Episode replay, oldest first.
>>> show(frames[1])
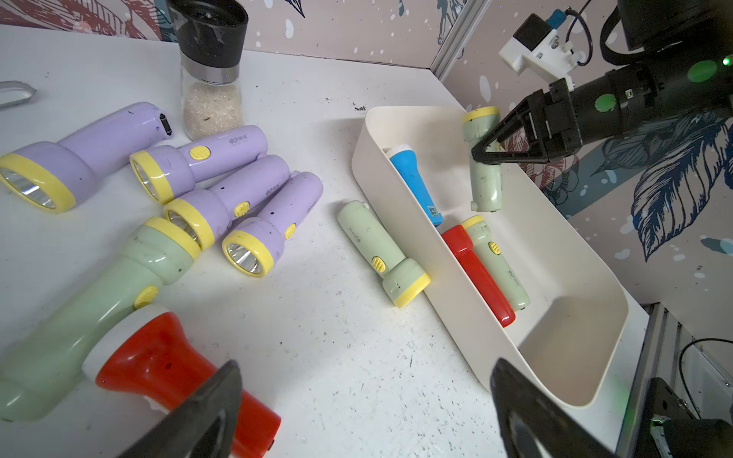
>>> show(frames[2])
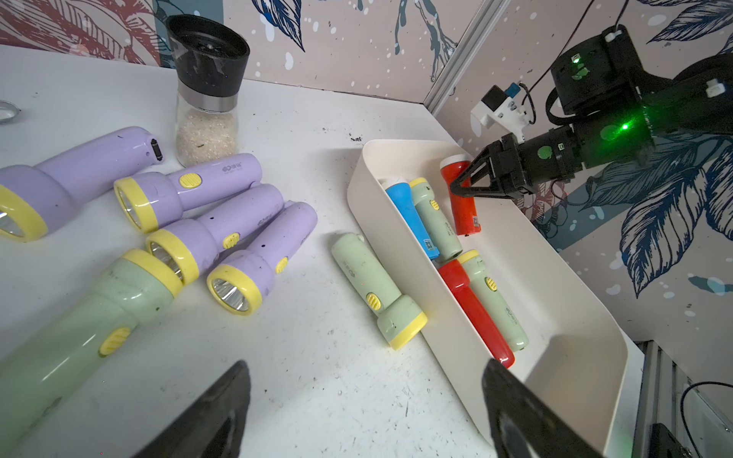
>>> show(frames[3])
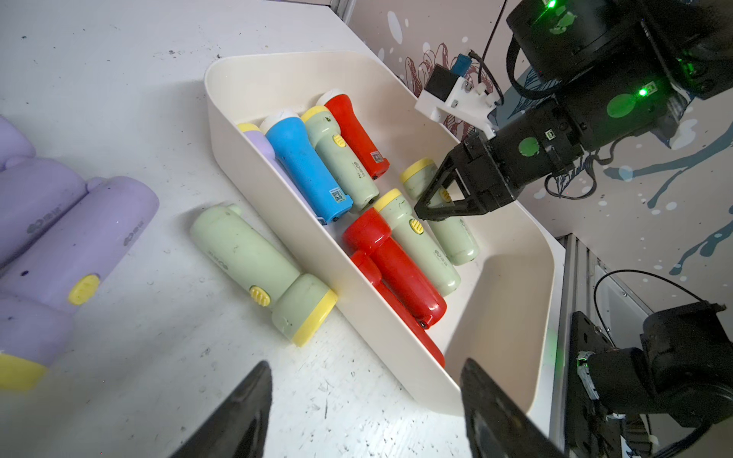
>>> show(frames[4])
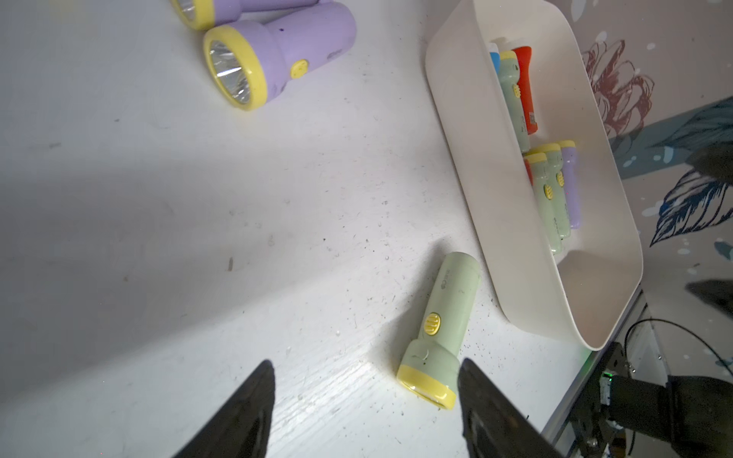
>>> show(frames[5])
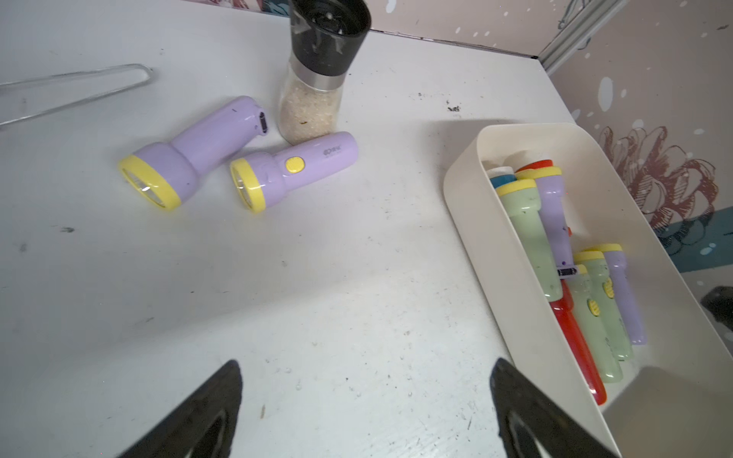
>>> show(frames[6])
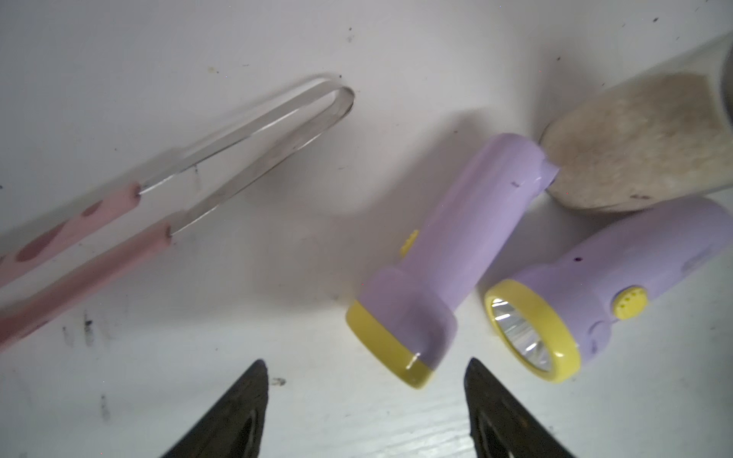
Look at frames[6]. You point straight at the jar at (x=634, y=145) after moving 4.5 inches to the right and 2.6 inches up.
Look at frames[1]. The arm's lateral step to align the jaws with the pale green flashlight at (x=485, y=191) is 6.1 inches to the right.
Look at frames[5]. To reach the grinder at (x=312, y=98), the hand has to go left.
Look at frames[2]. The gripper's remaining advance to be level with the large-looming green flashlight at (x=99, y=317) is 2.1 inches.
